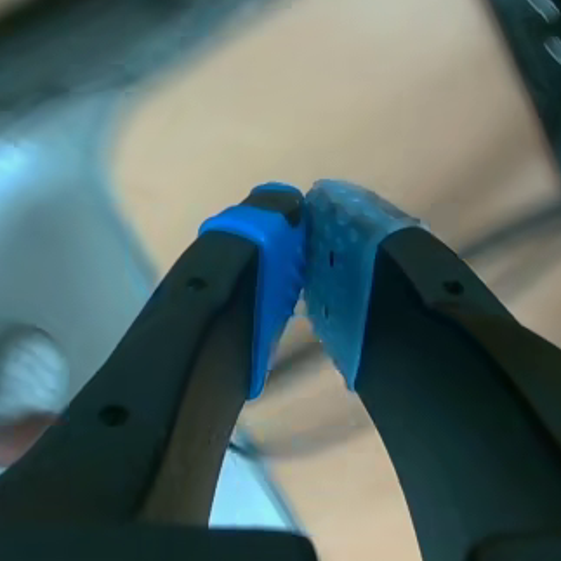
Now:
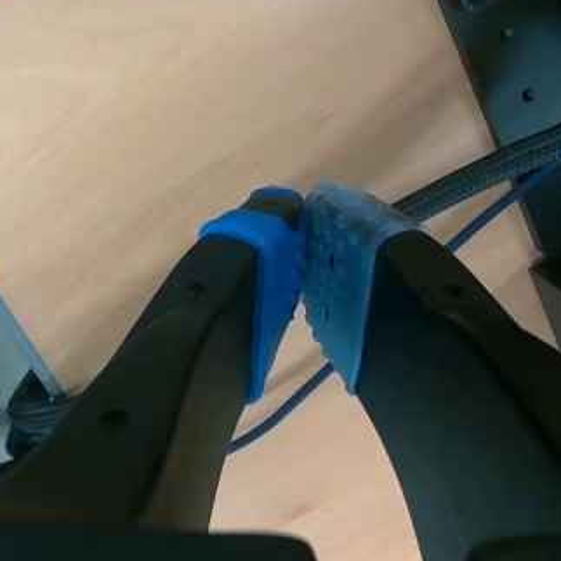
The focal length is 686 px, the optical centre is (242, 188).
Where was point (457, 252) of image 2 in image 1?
[537, 278]
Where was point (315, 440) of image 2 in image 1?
hidden
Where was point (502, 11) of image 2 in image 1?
out of view
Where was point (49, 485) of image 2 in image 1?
on the gripper
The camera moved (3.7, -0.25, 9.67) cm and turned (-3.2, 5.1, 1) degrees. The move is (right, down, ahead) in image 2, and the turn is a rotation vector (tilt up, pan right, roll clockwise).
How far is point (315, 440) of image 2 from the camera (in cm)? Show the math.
Same point in image 1: hidden, so can't triangulate
Depth by eye ≈ 35.3 cm
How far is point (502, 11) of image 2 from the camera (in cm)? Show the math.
Same point in image 1: out of view, so can't triangulate
Depth by eye ≈ 29.9 cm
